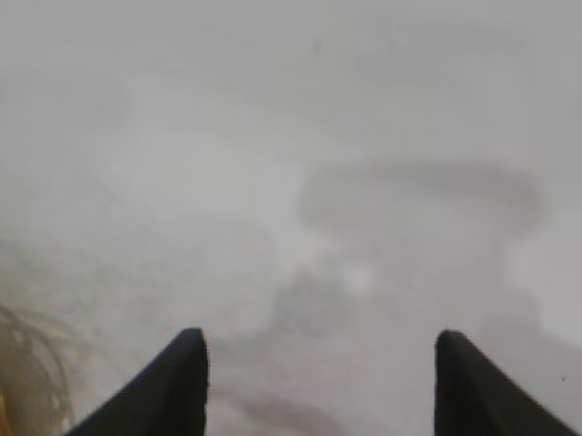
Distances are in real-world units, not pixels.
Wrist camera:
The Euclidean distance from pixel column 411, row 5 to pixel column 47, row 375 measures 7.4 inches.
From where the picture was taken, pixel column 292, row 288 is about 8.6 inches away.
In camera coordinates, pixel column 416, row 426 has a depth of 8.1 inches.
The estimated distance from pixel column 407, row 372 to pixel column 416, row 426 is 0.7 inches.
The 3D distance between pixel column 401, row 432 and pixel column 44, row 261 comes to 5.6 inches.
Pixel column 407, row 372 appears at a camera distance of 8.2 inches.
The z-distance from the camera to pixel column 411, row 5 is 8.6 inches.
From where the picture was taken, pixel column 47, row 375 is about 9.2 inches away.
